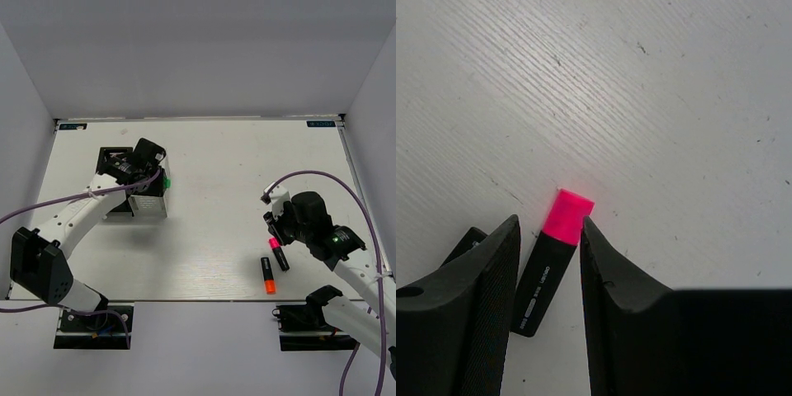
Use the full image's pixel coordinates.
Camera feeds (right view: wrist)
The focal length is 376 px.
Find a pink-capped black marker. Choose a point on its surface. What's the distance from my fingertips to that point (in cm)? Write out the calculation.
Where the fingertips would meet: pixel (549, 224), depth ≈ 14.9 cm
Pink-capped black marker: pixel (554, 258), depth ≈ 25.5 cm
Forward = object depth − fingertip depth = 25.5 − 14.9 = 10.6 cm
Right of the fingertips ≈ -0.1 cm
Down from the fingertips ≈ 3.5 cm
Distance = √(forward² + right² + down²) = √(10.6² + (-0.1)² + 3.5²) = 11.2 cm
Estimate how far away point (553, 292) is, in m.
0.261
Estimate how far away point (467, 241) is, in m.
0.251
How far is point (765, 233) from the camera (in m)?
0.288
